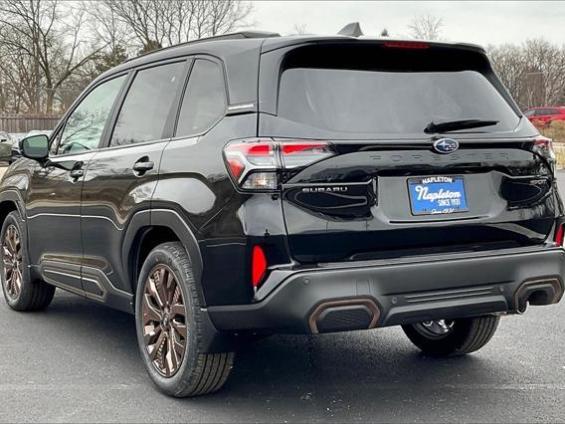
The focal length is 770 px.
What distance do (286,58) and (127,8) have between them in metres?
56.8

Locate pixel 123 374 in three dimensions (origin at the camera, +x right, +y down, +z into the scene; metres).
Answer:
(-0.91, 0.93, 4.40)

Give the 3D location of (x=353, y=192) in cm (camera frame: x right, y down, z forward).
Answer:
(31, -9, 340)

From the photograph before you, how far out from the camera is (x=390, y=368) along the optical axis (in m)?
4.53

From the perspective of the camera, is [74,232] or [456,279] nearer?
[456,279]

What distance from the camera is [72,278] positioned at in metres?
4.99

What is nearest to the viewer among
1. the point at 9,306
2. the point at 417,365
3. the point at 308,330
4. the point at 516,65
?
the point at 308,330

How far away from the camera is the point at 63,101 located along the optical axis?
5277cm

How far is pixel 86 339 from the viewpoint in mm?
5192

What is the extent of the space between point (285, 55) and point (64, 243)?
7.43 ft

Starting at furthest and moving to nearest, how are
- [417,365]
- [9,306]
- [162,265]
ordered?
[9,306] → [417,365] → [162,265]

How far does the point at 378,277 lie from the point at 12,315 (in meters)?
3.61

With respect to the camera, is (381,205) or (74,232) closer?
(381,205)

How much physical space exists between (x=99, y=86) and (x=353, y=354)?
2.45 m

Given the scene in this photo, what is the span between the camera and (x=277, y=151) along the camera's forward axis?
10.9ft

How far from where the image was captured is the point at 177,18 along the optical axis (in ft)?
194

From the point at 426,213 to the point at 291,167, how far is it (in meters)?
0.69

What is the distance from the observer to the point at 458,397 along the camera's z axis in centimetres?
400

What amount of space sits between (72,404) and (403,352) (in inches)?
82.8

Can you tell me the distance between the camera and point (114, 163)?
446cm

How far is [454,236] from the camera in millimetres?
3608

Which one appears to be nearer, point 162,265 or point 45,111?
point 162,265

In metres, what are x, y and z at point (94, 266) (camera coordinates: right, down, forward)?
(-1.15, 0.33, 4.69)
